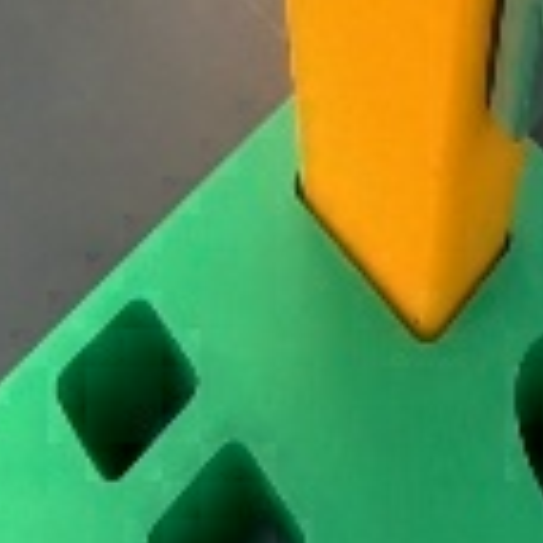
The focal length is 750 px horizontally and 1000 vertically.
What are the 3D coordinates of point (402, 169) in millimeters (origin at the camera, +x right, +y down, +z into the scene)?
(27, -16, 149)

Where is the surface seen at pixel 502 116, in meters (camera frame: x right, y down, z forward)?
(0.040, -0.020, 0.124)

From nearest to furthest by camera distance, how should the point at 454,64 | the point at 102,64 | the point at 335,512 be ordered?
the point at 454,64, the point at 335,512, the point at 102,64

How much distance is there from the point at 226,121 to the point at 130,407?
92 mm

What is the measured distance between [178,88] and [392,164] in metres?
0.151

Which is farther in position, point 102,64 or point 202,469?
point 102,64

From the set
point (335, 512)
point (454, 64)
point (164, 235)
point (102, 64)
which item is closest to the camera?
point (454, 64)

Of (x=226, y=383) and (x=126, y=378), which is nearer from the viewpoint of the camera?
(x=226, y=383)

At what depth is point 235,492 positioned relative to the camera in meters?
0.194

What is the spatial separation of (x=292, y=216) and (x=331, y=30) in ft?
0.196

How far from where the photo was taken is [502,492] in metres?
0.164

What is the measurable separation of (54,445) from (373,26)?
10.7 cm

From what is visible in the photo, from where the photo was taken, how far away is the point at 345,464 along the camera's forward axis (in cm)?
17.2

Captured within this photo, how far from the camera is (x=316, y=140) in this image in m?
0.174

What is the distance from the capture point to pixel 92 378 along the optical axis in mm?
201

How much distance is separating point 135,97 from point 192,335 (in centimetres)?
11.7

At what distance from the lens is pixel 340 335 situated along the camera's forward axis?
184 mm

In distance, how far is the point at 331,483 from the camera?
0.562 feet

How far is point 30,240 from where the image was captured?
0.879 feet

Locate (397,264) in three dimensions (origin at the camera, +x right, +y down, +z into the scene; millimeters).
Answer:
(29, -1, 171)

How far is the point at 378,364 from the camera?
18.0 centimetres

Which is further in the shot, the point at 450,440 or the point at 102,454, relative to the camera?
the point at 102,454
